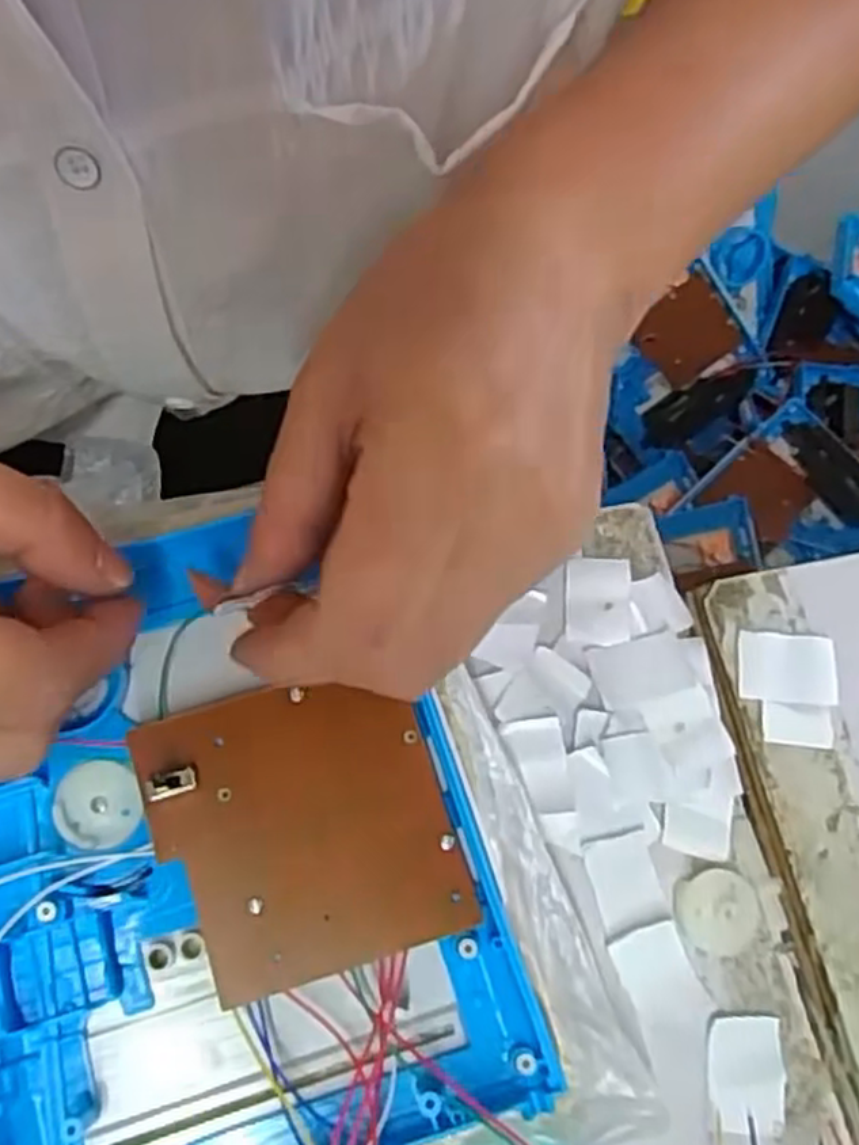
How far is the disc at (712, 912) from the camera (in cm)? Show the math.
Endpoints: (718, 866), (718, 958)
Actual size ~ 2.6 cm
Size in pixels = 958 - 866 = 92 px
Focal length ~ 950 px
Distance = focal length * actual size / size in pixels = 950 * 2.6 / 92 = 26.8 cm
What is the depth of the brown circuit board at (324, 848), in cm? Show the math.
Endpoints: (249, 691), (344, 971)
Actual size ~ 7.6 cm
Size in pixels = sqrt((344 - 249)**2 + (971 - 691)**2) = 296 px
Distance = focal length * actual size / size in pixels = 950 * 7.6 / 296 = 24.4 cm
